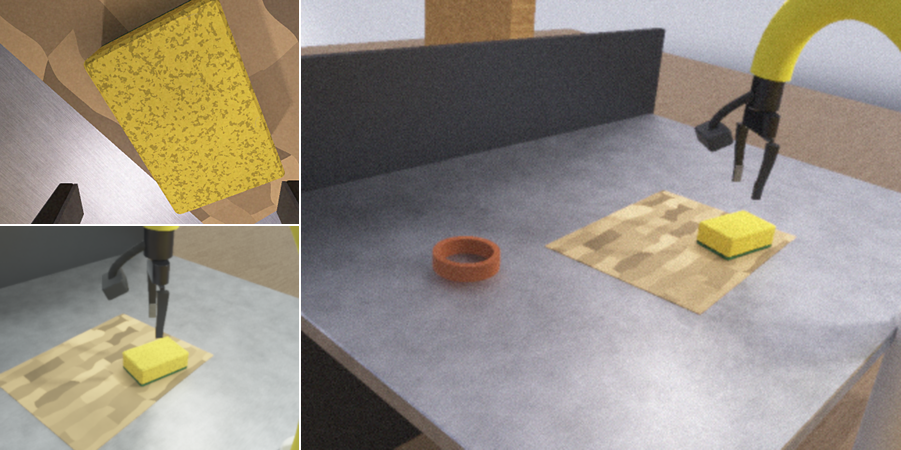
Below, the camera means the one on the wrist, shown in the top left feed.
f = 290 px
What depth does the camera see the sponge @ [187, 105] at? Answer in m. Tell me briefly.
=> Approximately 0.149 m.
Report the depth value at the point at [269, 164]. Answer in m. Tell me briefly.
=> Estimated at 0.160 m.
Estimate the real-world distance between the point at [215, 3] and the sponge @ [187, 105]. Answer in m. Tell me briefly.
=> Straight line: 0.051 m.
